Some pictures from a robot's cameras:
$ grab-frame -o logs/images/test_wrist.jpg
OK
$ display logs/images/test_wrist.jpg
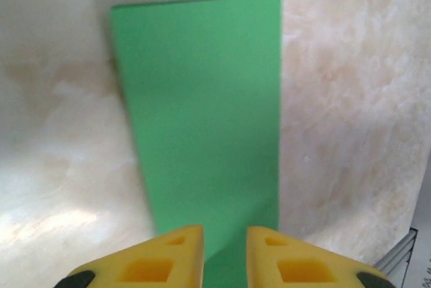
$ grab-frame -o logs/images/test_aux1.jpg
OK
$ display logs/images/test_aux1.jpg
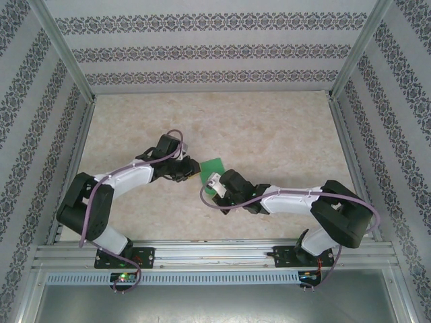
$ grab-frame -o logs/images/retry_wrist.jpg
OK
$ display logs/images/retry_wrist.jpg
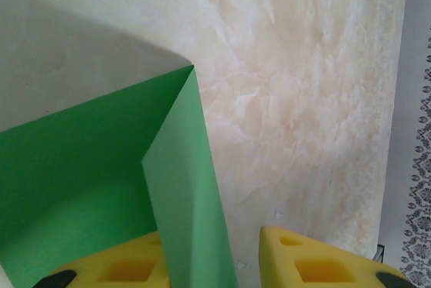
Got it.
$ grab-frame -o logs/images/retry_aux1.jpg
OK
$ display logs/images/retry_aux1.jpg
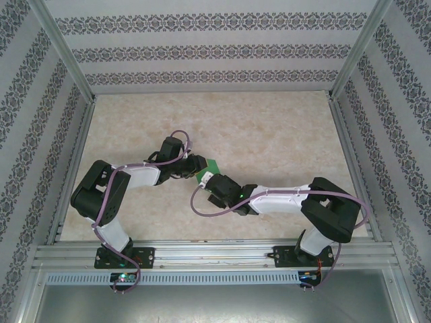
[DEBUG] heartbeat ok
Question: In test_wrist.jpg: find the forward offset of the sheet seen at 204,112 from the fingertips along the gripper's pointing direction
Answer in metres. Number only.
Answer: 0.073

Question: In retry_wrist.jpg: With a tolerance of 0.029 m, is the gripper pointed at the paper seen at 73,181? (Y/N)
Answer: N

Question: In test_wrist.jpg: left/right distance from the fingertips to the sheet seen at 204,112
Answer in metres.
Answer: left: 0.010

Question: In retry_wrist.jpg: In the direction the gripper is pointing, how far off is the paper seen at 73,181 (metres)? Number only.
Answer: 0.018

